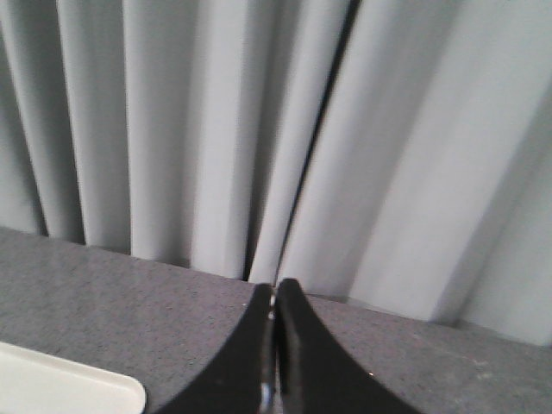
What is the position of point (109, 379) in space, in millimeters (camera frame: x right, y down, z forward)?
(-187, 208, 491)

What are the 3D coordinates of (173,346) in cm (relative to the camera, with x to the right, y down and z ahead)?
(-12.8, 19.2, 55.0)

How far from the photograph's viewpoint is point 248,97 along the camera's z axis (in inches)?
20.37

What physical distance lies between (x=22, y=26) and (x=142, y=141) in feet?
0.669

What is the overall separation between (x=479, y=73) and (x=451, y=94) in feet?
0.118

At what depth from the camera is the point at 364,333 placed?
23.80 inches

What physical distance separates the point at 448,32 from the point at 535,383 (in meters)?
0.463

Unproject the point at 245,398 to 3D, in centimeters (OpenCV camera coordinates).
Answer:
(-0.4, 3.0, 6.5)

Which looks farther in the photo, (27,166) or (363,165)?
(27,166)

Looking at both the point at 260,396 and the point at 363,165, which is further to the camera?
the point at 363,165

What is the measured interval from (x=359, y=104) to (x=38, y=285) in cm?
50.8

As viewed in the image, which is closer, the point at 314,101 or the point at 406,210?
the point at 314,101

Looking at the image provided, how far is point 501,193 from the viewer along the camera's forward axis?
1.709 ft

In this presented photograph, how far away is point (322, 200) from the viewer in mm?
567

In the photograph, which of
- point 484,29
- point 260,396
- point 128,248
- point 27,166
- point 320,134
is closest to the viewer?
point 260,396

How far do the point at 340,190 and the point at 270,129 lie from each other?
0.403 feet

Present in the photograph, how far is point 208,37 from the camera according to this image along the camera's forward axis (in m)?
0.516

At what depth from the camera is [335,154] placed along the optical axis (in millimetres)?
531

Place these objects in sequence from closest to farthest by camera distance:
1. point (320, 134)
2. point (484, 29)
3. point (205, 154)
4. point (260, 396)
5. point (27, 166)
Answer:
point (260, 396) → point (484, 29) → point (320, 134) → point (205, 154) → point (27, 166)

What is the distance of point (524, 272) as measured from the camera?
0.596 meters

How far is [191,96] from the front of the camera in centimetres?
57.0

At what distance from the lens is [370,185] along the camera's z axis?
579mm

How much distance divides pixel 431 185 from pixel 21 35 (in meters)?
0.561
